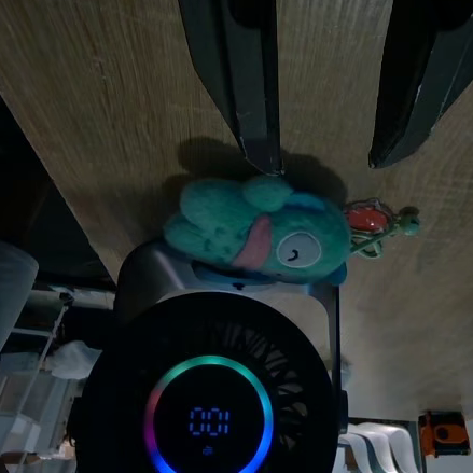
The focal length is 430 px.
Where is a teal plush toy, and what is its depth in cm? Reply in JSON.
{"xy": [256, 225], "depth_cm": 22.1}
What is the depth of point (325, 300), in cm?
27.3
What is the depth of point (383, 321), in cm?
43.9
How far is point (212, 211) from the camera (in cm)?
21.7
